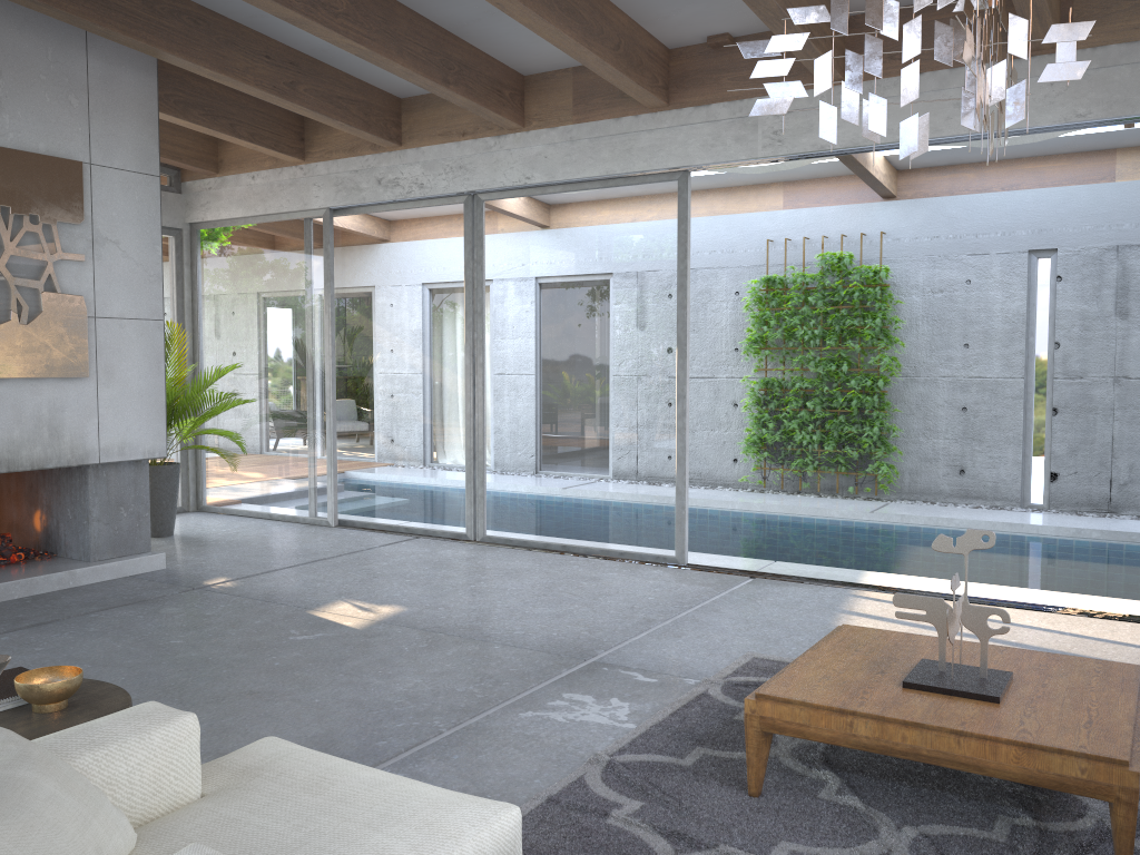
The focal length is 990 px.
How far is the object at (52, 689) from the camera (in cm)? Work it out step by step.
Opposite edges: (14, 680), (82, 680)
True size ~ 19.4 cm
Apparent size = 82 - 14 = 68 px
Distance = focal length * true size / apparent size = 990 * 19.4 / 68 = 282.4 cm
